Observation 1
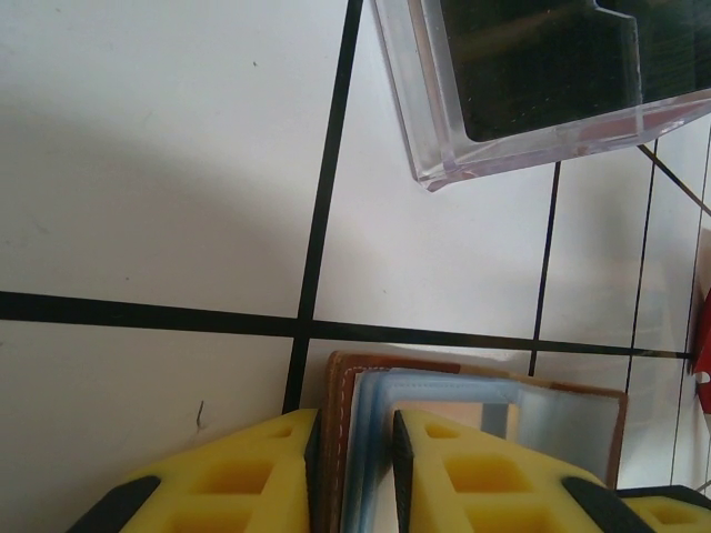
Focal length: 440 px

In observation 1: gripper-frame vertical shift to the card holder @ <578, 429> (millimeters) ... 48 down
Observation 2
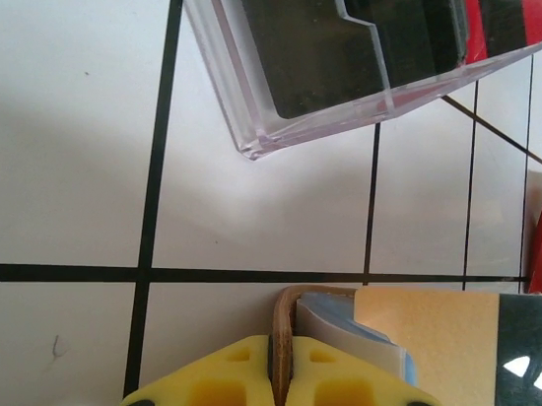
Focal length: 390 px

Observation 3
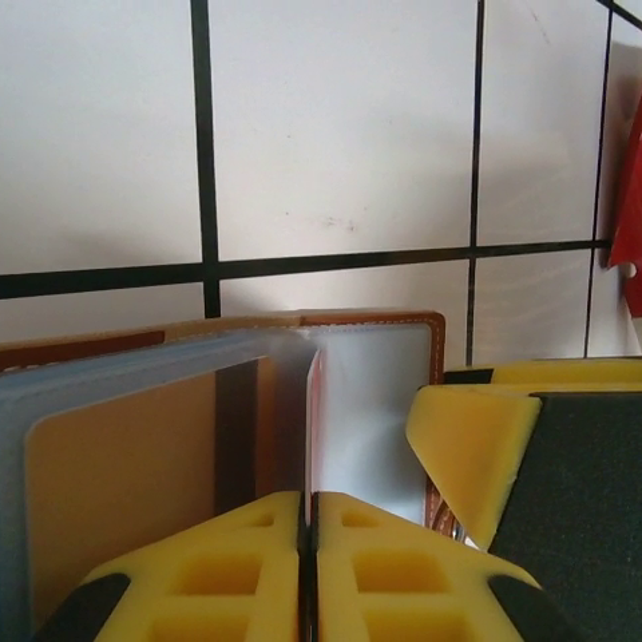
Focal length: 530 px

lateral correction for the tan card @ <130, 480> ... left
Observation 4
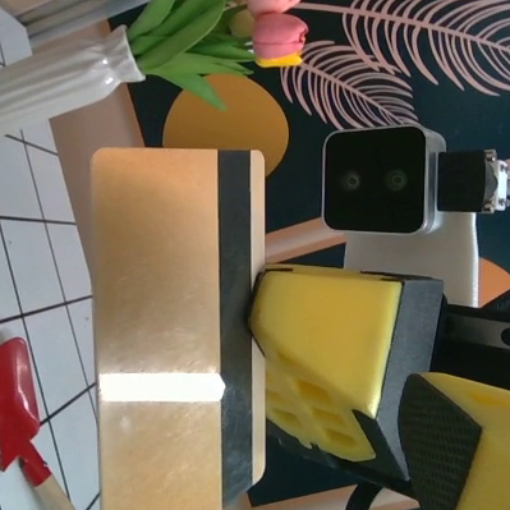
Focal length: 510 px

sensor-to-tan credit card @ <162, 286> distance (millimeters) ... 103
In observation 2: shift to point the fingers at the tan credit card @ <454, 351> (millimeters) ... 42 to the right, 1 up
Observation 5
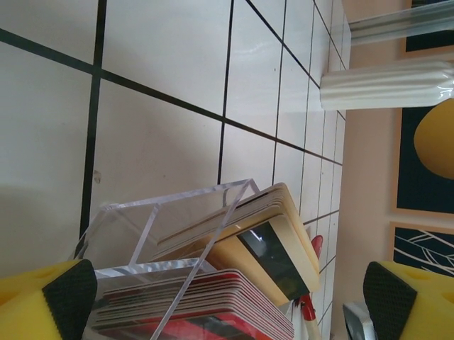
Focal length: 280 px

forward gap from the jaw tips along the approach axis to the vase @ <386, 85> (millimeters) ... 318
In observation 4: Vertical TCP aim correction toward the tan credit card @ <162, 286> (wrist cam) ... up
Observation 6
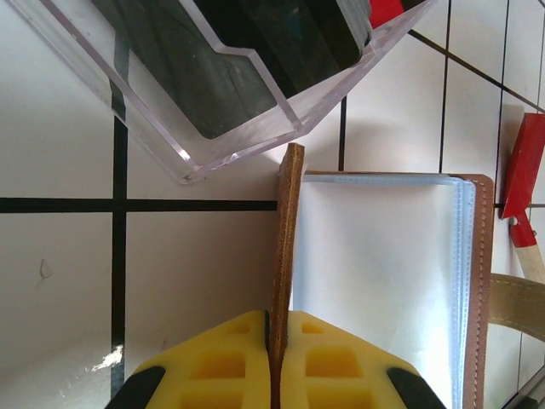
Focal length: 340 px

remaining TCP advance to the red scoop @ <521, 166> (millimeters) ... 204
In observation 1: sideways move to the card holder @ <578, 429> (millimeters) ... 79 to the right
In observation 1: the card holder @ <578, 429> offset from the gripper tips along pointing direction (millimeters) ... 46
